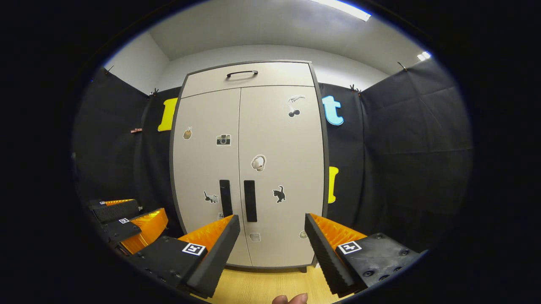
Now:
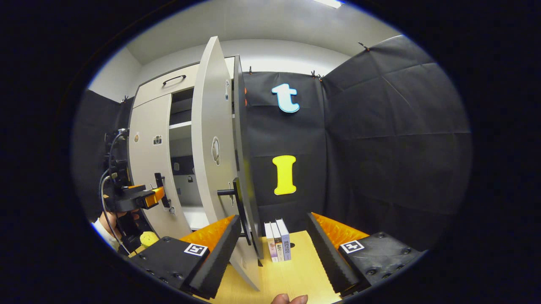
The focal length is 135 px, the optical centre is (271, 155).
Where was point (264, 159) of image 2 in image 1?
hidden
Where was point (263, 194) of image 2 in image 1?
hidden
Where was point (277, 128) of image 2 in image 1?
hidden
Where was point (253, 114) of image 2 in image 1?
hidden
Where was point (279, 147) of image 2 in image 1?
hidden
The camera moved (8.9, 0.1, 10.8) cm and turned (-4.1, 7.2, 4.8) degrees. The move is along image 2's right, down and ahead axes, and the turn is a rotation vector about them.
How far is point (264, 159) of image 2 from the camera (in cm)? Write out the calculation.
Match in image 1: hidden, so can't triangulate
Depth by eye ≈ 82.5 cm
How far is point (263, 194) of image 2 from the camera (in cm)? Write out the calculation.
Match in image 1: hidden, so can't triangulate
Depth by eye ≈ 82.7 cm
